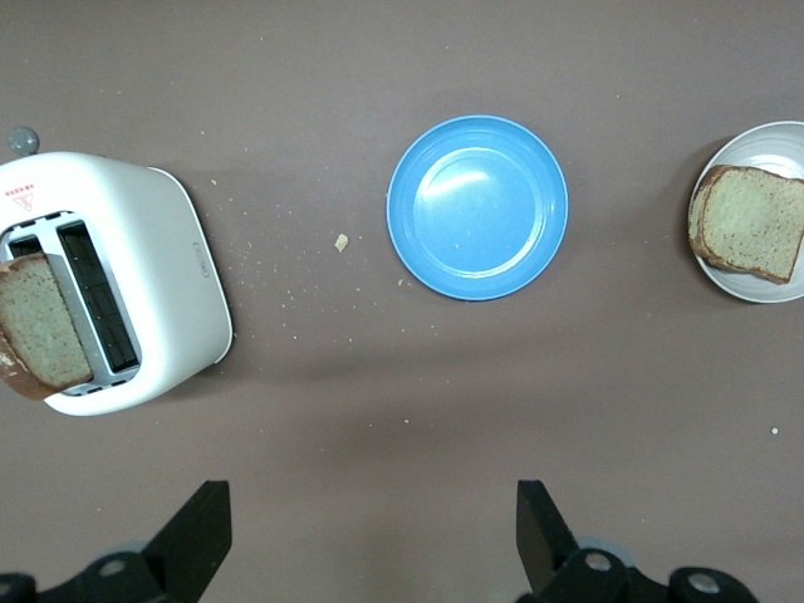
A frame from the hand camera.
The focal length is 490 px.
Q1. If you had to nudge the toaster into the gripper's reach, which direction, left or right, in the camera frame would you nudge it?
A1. right

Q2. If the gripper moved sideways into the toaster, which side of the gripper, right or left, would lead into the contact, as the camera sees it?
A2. left

